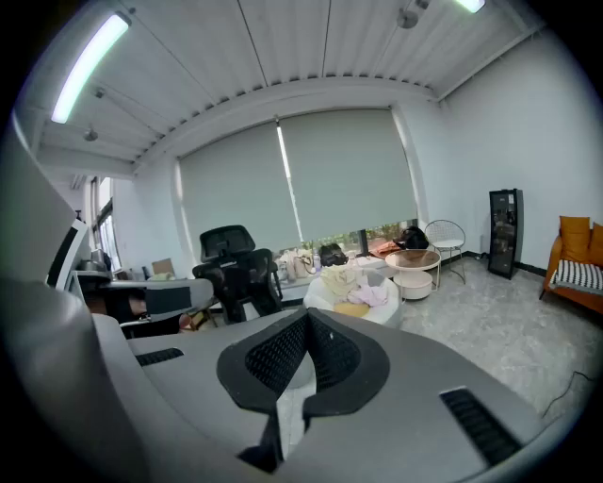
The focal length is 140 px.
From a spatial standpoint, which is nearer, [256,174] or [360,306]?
[360,306]

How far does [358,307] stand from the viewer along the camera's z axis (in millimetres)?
1155

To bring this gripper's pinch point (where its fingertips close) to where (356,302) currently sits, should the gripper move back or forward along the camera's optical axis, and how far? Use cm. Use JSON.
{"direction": "forward", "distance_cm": 110.1}

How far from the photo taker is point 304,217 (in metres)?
1.80

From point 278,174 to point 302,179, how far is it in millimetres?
326

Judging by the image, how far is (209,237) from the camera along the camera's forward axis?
2.349 ft

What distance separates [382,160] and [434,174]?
2.666 ft

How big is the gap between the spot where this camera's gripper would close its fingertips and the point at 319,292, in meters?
1.34

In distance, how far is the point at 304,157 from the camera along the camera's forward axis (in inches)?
66.39

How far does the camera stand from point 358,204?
1778mm

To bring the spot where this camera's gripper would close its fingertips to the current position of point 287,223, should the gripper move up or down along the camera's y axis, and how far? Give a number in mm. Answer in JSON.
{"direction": "up", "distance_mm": 298}

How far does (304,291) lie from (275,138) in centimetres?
206.6

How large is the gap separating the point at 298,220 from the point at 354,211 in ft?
2.44

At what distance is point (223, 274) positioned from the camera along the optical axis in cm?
85.0

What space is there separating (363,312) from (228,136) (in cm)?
273.0

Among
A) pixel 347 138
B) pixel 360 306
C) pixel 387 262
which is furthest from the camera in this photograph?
pixel 347 138

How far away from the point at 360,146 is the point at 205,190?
2265 mm

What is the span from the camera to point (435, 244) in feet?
4.80

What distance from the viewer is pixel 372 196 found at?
1763 mm

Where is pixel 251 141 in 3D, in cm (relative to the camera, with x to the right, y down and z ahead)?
(-80.6, -139.5, 164.4)

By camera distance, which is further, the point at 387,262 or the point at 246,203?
the point at 246,203

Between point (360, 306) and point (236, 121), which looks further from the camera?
point (236, 121)

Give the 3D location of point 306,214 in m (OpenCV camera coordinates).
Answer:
(-0.036, -0.352, 1.799)

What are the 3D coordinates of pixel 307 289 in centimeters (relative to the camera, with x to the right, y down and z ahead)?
(-2.4, 59.8, 175.7)

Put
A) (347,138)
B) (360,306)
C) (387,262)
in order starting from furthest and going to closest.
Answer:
(347,138), (387,262), (360,306)

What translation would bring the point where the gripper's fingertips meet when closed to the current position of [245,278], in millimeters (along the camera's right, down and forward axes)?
(-440, 203, 822)

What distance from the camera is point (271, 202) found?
177.2cm
